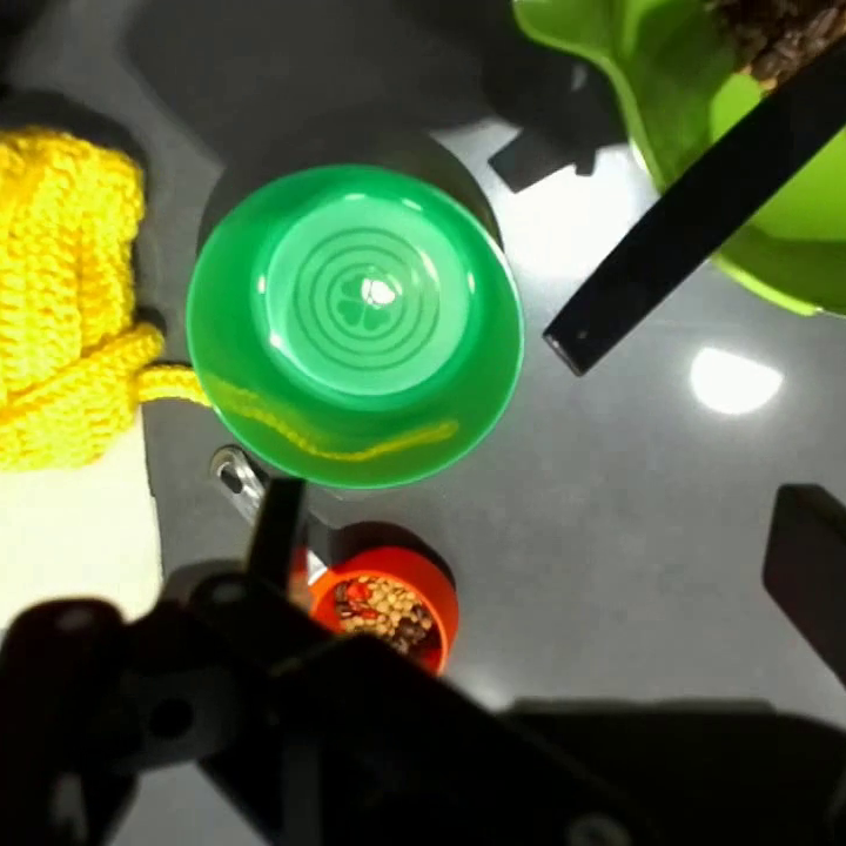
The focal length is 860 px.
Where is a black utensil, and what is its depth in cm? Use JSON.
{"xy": [724, 194], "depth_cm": 22.7}
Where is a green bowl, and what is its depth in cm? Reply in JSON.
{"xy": [360, 370], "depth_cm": 35.7}
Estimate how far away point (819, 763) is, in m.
0.088
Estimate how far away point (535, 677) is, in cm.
42.7
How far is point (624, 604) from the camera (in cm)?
40.1
